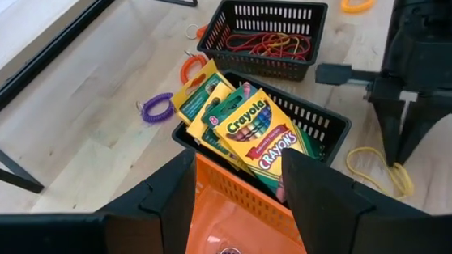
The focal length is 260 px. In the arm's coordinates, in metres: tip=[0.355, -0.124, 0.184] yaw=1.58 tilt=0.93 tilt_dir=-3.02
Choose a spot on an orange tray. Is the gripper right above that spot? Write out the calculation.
Orange tray: pixel (242, 222)
Spot straight below the gripper: (252, 228)
Offset right in the picture: about -0.010 m
Offset up in the picture: about 0.007 m
Picture right, in the arm's axes = (cos(yaw), sin(yaw)) = (cos(1.58), sin(1.58)) = (-0.009, 1.000)
Picture up, in the arm's axes = (-sin(yaw), cos(yaw)) = (-1.000, -0.009)
Move = offset right * picture right + offset up * picture up = -0.010 * (-0.009, 1.000) + 0.007 * (-1.000, -0.009) = (-0.007, -0.010) m
Goal = tip + move = (0.355, -0.124) + (-0.007, -0.010) = (0.348, -0.134) m
Distance to move = sqrt((-0.007)^2 + (-0.010)^2) = 0.012 m
Lined up (within 0.02 m)? 0.012 < 0.02, so yes
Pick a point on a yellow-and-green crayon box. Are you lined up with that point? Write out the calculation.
Yellow-and-green crayon box: pixel (189, 99)
Spot straight below the gripper: (252, 228)
Offset right in the picture: about -0.058 m
Offset up in the picture: about 0.125 m
Picture right, in the arm's axes = (cos(yaw), sin(yaw)) = (cos(1.58), sin(1.58)) = (-0.009, 1.000)
Picture up, in the arm's axes = (-sin(yaw), cos(yaw)) = (-1.000, -0.009)
Move = offset right * picture right + offset up * picture up = -0.058 * (-0.009, 1.000) + 0.125 * (-1.000, -0.009) = (-0.124, -0.059) m
Goal = tip + move = (0.355, -0.124) + (-0.124, -0.059) = (0.231, -0.183) m
Distance to move = sqrt((-0.124)^2 + (-0.059)^2) = 0.137 m
Lined up (within 0.02 m)? 0.137 >= 0.02, so no
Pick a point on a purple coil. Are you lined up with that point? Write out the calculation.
Purple coil: pixel (159, 117)
Spot straight below the gripper: (252, 228)
Offset right in the picture: about -0.118 m
Offset up in the picture: about 0.148 m
Picture right, in the arm's axes = (cos(yaw), sin(yaw)) = (cos(1.58), sin(1.58)) = (-0.009, 1.000)
Picture up, in the arm's axes = (-sin(yaw), cos(yaw)) = (-1.000, -0.009)
Move = offset right * picture right + offset up * picture up = -0.118 * (-0.009, 1.000) + 0.148 * (-1.000, -0.009) = (-0.147, -0.119) m
Goal = tip + move = (0.355, -0.124) + (-0.147, -0.119) = (0.208, -0.243) m
Distance to move = sqrt((-0.147)^2 + (-0.119)^2) = 0.189 m
Lined up (within 0.02 m)? 0.189 >= 0.02, so no
